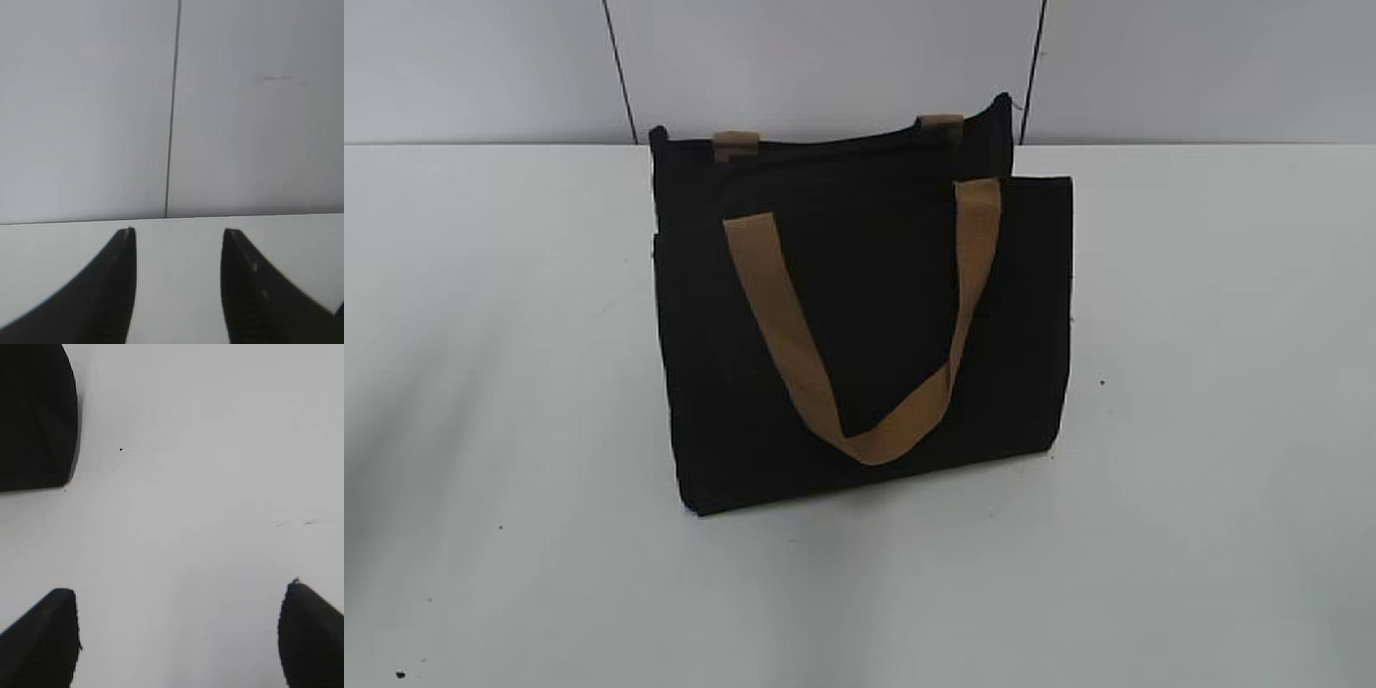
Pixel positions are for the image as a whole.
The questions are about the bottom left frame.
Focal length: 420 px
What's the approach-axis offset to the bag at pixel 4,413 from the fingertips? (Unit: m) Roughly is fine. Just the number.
0.29
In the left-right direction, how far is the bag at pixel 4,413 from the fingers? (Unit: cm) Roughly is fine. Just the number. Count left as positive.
15
